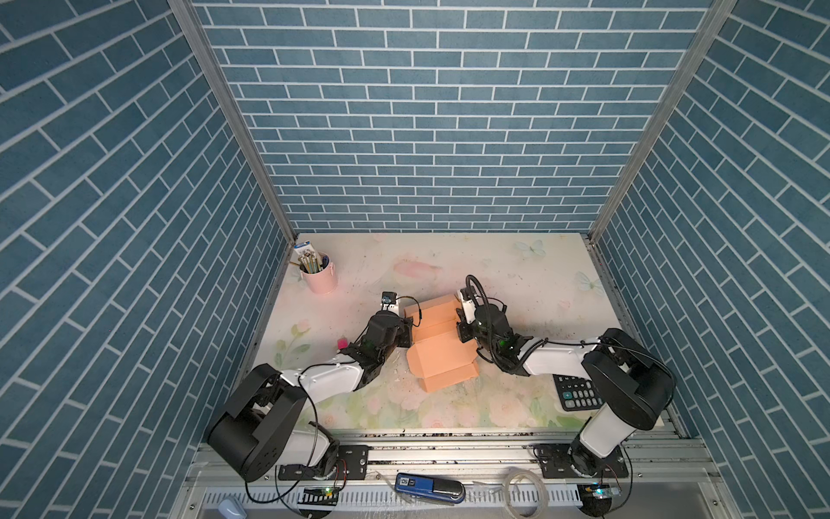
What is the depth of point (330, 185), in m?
1.099
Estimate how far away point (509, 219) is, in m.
1.213
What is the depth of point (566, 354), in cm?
55.8
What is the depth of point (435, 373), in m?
0.888
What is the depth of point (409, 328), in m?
0.799
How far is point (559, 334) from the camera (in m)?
0.974
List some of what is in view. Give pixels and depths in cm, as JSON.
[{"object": "pink pen cup", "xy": [327, 278], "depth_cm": 101.2}]
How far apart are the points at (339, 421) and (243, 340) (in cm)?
40.0
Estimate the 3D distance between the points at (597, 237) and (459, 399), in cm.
84.8
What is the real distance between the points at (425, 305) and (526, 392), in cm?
36.0
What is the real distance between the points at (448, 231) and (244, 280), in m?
0.721
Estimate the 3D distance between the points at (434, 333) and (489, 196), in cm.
52.6
